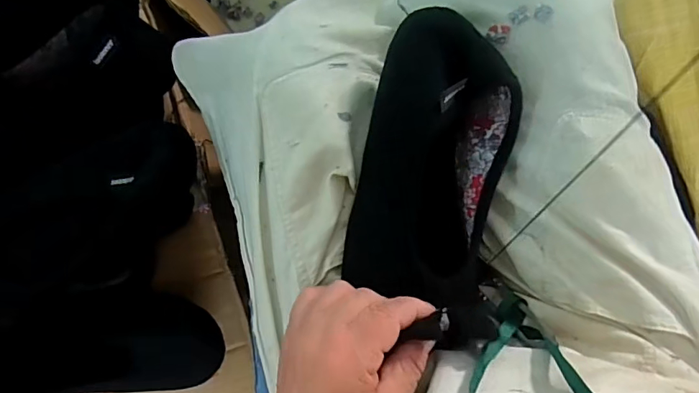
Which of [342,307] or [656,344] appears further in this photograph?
[656,344]

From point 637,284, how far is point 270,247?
0.252 metres

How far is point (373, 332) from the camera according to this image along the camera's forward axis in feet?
0.914

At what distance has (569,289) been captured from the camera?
1.102ft

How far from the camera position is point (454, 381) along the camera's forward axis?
0.934ft

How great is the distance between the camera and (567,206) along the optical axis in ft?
1.094

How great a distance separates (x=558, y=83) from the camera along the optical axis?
0.324 metres

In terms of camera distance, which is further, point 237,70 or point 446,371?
point 237,70

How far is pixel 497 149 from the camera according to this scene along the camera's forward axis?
334 mm

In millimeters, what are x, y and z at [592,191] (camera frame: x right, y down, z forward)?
(161, -3, 326)

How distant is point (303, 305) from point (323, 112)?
0.417 feet

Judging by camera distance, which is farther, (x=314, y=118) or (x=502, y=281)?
(x=502, y=281)

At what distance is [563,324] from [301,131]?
229mm

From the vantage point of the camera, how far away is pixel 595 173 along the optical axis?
1.060 ft

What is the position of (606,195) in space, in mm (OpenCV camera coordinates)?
(170, -1, 324)

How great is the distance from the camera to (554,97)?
0.325 m

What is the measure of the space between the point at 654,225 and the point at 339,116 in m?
0.227

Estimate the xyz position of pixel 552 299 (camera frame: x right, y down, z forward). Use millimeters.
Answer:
(143, 73, 344)

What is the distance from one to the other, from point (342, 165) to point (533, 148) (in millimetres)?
130

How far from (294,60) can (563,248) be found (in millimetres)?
226

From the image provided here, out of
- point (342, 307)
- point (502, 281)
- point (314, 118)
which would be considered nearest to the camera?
point (342, 307)

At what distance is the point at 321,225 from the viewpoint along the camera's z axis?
0.338m

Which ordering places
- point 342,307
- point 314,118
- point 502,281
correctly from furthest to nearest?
1. point 502,281
2. point 314,118
3. point 342,307
